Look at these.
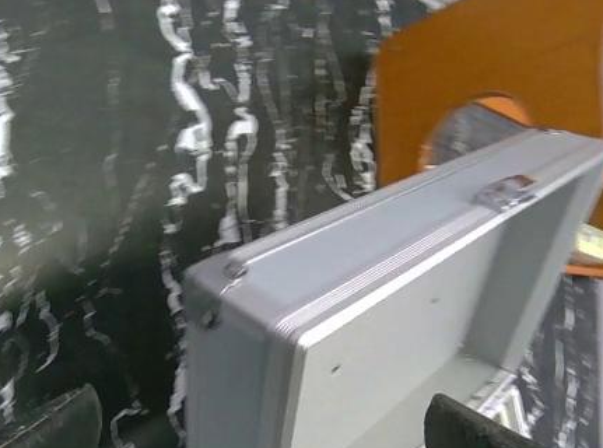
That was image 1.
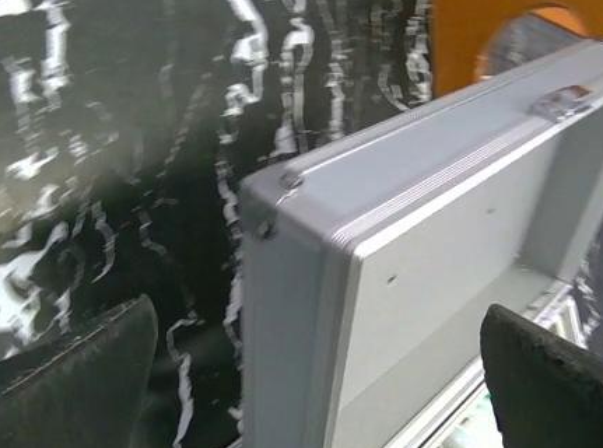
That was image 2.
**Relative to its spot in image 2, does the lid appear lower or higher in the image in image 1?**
lower

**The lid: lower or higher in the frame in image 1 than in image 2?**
lower

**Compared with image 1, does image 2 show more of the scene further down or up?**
down

